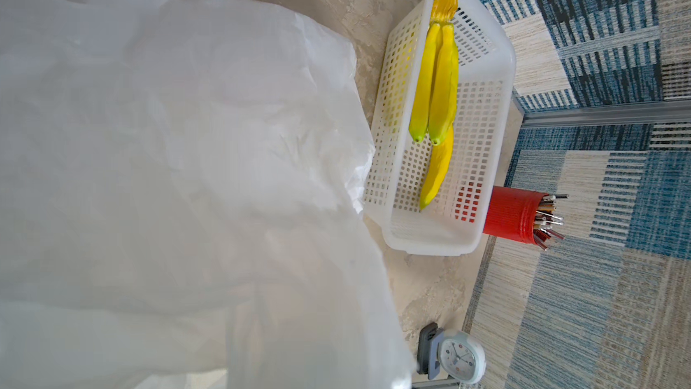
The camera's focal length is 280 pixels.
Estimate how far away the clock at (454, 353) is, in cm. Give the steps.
Physical size ≈ 15.5 cm
Edges: (418, 349), (485, 357)
Size in pixels = √((485 - 418)² + (357 - 349)²) = 67 px
Distance from the camera = focal length × physical size / size in pixels = 280 × 15.5 / 67 = 64.8 cm
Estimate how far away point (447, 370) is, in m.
0.689
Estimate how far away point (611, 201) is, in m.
0.661
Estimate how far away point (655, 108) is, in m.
0.633
